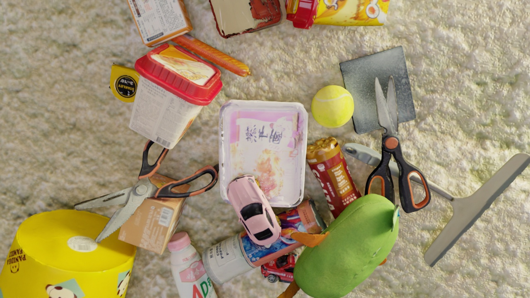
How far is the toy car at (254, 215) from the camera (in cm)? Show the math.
Opposite edges: (235, 178), (271, 244)
Actual size parallel to the image plane ≈ 11.9 cm
Size in pixels = √((271 − 235)² + (244 − 178)²) = 75 px
Focal length ≈ 380 px
Distance = focal length × actual size ÷ size in pixels = 380 × 11.9 ÷ 75 = 60.3 cm
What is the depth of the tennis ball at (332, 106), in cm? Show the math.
Opposite edges: (310, 106), (354, 106)
Actual size parallel to the image plane ≈ 6.6 cm
Size in pixels = 354 − 310 = 44 px
Distance = focal length × actual size ÷ size in pixels = 380 × 6.6 ÷ 44 = 57.0 cm
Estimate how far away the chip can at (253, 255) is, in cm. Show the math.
Opposite edges: (205, 270), (319, 215)
Actual size parallel to the image plane ≈ 22.0 cm
Size in pixels = √((319 − 205)² + (270 − 215)²) = 127 px
Distance = focal length × actual size ÷ size in pixels = 380 × 22.0 ÷ 127 = 65.8 cm
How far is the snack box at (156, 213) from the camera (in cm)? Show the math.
Opposite edges: (174, 179), (137, 246)
Actual size parallel to the image plane ≈ 13.0 cm
Size in pixels = √((174 − 137)² + (246 − 179)²) = 77 px
Distance = focal length × actual size ÷ size in pixels = 380 × 13.0 ÷ 77 = 64.2 cm
